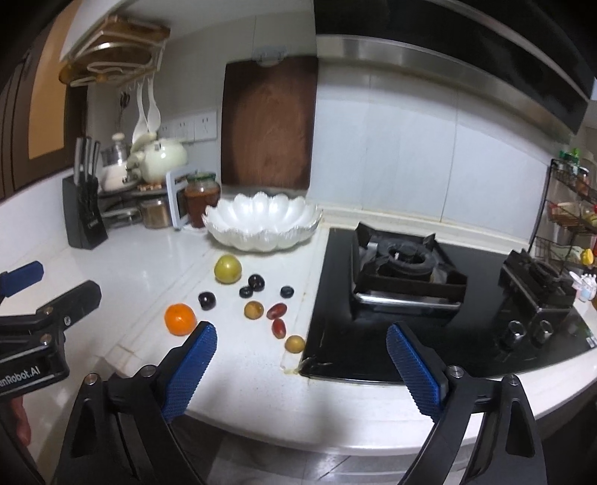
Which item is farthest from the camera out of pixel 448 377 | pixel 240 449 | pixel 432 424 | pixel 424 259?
pixel 424 259

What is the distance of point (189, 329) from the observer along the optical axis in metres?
0.271

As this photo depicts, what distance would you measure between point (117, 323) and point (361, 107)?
714 millimetres

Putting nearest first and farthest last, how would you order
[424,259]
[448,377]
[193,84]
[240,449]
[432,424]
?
[448,377], [432,424], [240,449], [424,259], [193,84]

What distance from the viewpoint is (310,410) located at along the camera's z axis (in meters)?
0.200

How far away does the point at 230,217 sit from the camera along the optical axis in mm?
595

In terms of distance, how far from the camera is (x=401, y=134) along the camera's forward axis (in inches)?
20.29

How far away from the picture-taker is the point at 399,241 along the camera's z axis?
1.485ft

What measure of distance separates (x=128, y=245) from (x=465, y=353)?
2.542 feet

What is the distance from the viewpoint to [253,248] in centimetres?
45.9

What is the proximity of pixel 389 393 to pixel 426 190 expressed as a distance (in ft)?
1.840

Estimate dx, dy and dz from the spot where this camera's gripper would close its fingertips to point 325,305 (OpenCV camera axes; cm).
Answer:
(3.5, 3.9, 21.6)

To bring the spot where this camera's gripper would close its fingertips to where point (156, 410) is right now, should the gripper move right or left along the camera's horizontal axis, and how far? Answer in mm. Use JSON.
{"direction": "left", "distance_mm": 45}

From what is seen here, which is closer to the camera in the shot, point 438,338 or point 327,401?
point 327,401

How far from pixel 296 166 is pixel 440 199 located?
431 mm

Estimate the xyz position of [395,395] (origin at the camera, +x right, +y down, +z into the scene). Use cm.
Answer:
(10.6, 15.9, 21.1)

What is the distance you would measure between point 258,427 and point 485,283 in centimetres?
52.0

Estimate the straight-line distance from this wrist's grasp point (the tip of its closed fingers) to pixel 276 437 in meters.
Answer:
0.150

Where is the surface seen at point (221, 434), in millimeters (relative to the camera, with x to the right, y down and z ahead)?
(-90, 200, 188)

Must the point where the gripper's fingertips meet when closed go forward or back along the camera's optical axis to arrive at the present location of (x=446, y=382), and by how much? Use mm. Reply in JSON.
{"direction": "back", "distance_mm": 70}

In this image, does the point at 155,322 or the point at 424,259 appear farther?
the point at 424,259

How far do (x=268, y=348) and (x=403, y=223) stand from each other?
530 millimetres

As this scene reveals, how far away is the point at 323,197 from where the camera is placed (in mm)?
650

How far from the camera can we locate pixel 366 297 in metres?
0.349

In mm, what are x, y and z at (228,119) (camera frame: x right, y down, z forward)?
(-209, -388, 551)

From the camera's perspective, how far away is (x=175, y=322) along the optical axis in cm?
26.2
